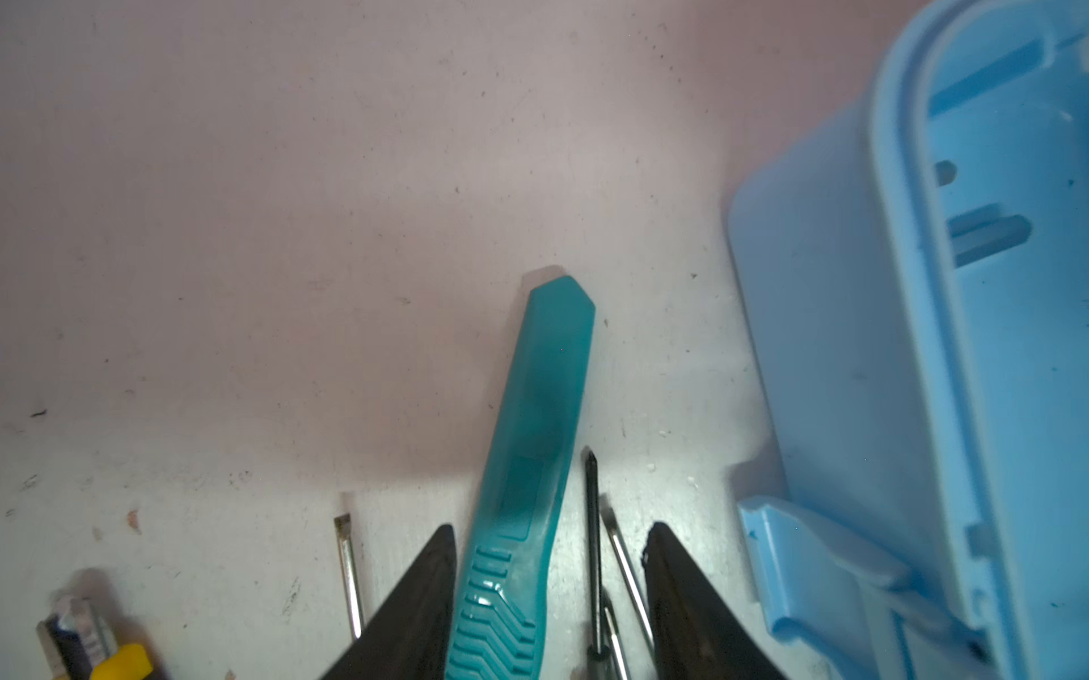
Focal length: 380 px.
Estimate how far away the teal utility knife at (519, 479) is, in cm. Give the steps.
Real size ≈ 2.8 cm
Endpoints: (483, 474), (565, 487)
Size in pixels = sqrt((565 - 483)^2 + (487 - 474)^2) = 83 px
Depth = focal length * real size / size in pixels = 380 * 2.8 / 83 = 12.8 cm
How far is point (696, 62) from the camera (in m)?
0.136
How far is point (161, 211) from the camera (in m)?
0.128
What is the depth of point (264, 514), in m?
0.133
